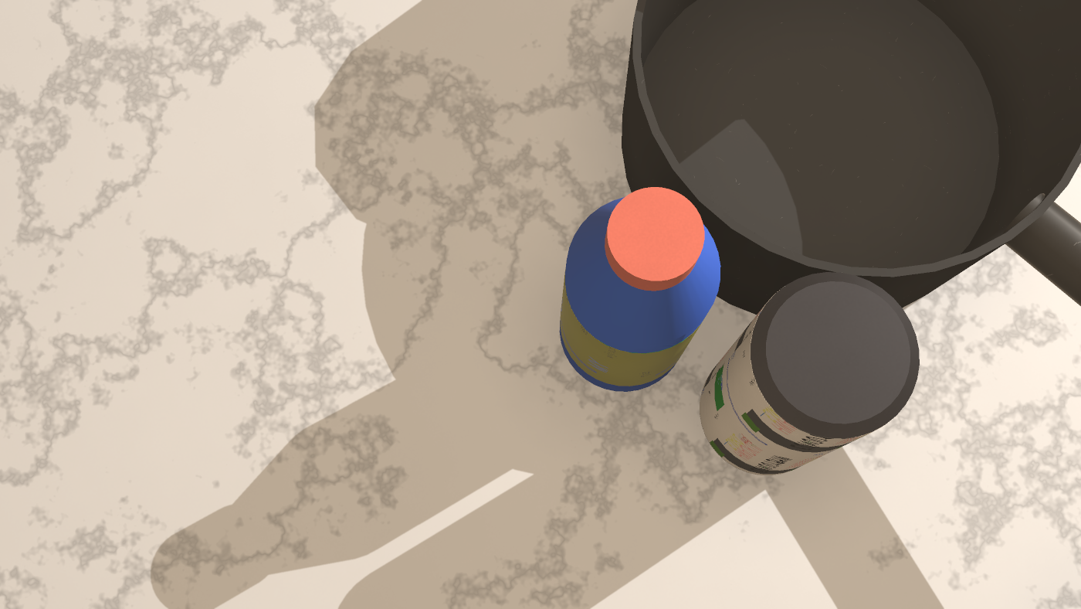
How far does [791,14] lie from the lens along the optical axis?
567 millimetres

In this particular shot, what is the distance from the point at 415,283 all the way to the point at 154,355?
0.112 metres

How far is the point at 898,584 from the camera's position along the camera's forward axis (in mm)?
517

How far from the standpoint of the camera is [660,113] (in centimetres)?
55.6

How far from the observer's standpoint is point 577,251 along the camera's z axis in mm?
434

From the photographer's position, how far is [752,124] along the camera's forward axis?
0.555 m

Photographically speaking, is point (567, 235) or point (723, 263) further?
point (567, 235)

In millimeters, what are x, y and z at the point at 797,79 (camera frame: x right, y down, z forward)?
(111, -97, 560)

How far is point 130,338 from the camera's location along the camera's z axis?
537 mm

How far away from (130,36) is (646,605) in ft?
1.078

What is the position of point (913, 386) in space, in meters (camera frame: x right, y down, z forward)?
(0.116, 0.025, 0.403)

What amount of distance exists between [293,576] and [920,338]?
275mm

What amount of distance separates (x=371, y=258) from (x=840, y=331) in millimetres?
219

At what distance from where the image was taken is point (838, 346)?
1.318 feet

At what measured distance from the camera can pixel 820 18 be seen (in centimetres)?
56.6

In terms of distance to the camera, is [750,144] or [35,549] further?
[750,144]

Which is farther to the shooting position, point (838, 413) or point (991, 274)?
point (991, 274)

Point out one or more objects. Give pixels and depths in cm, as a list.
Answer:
- bottle (636, 288): 41.1 cm
